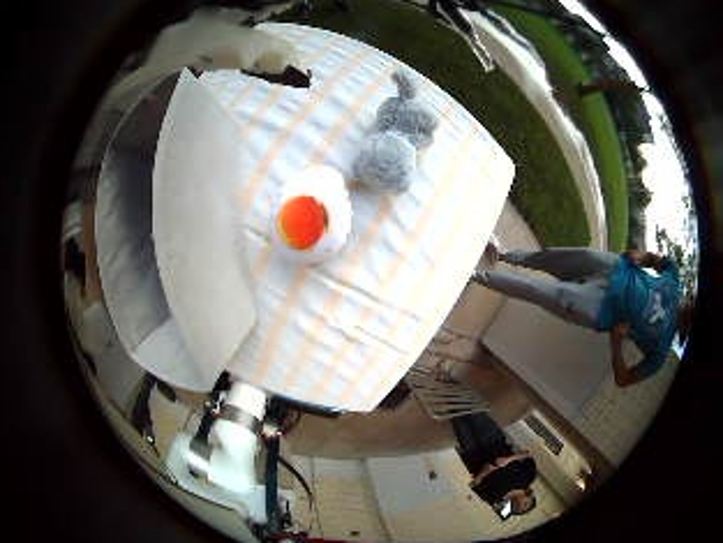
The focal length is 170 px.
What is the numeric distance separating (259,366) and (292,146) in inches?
15.85

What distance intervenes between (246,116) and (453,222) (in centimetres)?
39.8

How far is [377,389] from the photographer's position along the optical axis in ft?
1.211

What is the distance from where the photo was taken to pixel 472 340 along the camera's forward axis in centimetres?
141.7

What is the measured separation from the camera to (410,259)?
0.285 metres

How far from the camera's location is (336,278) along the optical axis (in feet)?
0.901

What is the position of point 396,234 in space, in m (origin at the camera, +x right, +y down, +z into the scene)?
(0.055, -0.058, 0.269)

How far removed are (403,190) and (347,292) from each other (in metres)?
0.176

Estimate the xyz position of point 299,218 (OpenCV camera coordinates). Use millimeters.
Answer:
(-69, -56, 180)

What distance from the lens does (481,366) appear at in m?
1.601

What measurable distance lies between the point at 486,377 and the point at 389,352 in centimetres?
239.7

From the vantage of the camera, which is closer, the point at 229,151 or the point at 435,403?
the point at 229,151

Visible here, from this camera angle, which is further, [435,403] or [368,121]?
[435,403]

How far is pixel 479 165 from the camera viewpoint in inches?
9.85

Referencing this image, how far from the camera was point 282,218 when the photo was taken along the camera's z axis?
0.584 feet

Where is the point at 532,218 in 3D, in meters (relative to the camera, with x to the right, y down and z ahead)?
(1.638, -0.457, 1.141)

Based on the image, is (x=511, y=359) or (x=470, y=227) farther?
(x=511, y=359)

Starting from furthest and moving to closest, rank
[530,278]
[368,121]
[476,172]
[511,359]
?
[511,359] → [530,278] → [476,172] → [368,121]

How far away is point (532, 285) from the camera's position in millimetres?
658

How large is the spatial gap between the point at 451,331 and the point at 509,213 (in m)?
1.118

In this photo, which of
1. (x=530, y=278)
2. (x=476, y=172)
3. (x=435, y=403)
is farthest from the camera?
(x=530, y=278)

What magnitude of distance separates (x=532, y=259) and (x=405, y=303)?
3.691 ft

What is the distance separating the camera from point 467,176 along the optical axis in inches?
10.04
